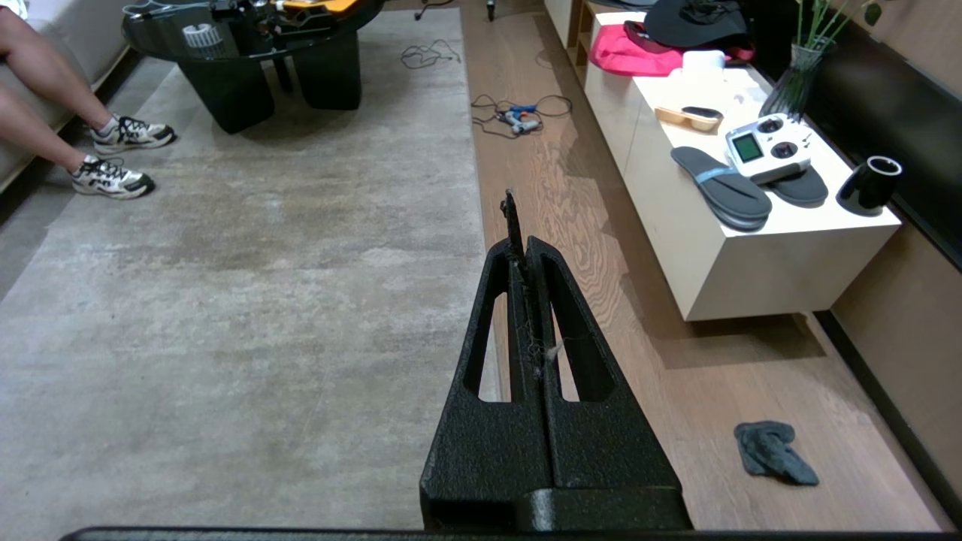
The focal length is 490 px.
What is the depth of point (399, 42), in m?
2.452
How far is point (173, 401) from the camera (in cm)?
118.0
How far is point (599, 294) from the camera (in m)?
1.381
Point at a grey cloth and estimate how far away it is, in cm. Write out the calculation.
Location: (769, 459)
Edges: (772, 476), (783, 423)
Apparent size = sqrt((783 - 772)^2 + (476 - 423)^2) = 54 px
Physical size: about 11.9 cm
Depth = focal length * physical size / apparent size = 490 * 11.9 / 54 = 108.0 cm
